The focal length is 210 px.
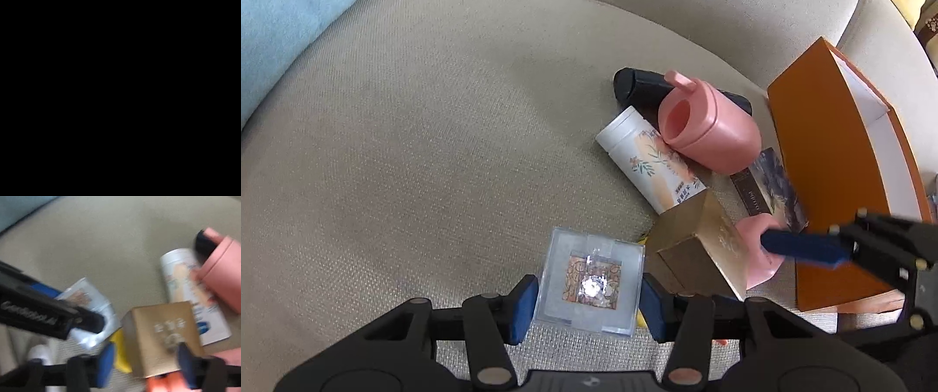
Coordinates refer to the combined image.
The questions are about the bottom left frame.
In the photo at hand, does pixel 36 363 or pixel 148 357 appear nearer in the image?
pixel 36 363

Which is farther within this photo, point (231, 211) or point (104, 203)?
point (104, 203)

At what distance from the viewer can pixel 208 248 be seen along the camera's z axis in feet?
0.739

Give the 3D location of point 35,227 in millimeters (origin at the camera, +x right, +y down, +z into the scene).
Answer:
(-180, -139, 420)

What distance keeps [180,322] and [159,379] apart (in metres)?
0.055

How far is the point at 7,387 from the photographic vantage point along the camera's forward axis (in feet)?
0.212

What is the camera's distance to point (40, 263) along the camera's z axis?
357 millimetres

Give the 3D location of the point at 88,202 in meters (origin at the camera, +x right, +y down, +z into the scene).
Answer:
(-0.069, -0.186, 0.417)

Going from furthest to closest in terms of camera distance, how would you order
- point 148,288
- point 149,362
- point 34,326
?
point 148,288
point 149,362
point 34,326

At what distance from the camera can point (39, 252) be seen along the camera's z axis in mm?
372

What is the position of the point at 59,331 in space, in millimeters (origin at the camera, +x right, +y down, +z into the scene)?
(-38, 23, 131)

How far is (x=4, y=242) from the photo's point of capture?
1.370 feet

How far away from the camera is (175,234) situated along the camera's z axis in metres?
0.314

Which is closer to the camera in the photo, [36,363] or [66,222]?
[36,363]

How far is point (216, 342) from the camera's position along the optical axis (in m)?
0.216

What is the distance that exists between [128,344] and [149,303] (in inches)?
3.13

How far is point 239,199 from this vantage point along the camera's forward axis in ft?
1.160

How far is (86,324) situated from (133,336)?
4.8 cm

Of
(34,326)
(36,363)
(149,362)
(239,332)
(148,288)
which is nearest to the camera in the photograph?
(36,363)

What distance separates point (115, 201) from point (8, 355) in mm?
325

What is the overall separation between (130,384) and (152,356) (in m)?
0.073

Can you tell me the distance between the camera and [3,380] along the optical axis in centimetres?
7.2

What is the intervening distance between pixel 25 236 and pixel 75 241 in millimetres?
134
